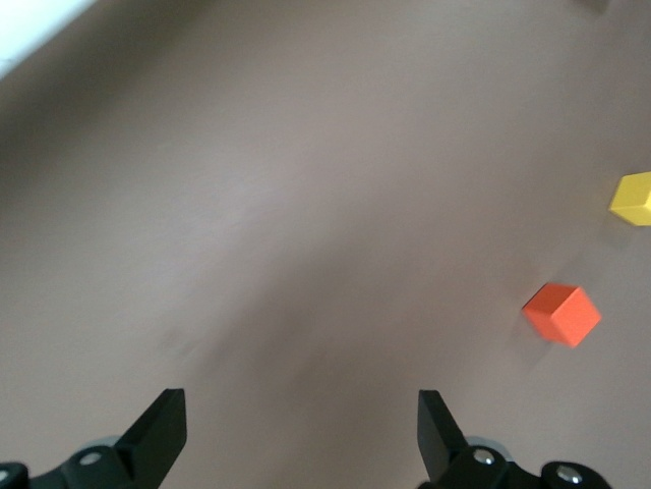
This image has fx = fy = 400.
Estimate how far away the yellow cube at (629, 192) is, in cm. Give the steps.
True size: about 6.0 cm
Edge pixels: (629, 175), (629, 222)
Size in the image = 222 - 175 = 47 px
Depth = focal length * true size / size in the image = 400 * 6.0 / 47 = 51.1 cm
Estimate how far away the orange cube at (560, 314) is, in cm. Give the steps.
True size: about 7.4 cm
Edge pixels: (540, 335), (584, 291)
Size in the image = sqrt((584 - 540)^2 + (335 - 291)^2) = 62 px
Depth = focal length * true size / size in the image = 400 * 7.4 / 62 = 47.7 cm
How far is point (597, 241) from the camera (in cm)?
50.4
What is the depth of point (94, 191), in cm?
37.7
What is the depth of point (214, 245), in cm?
40.1
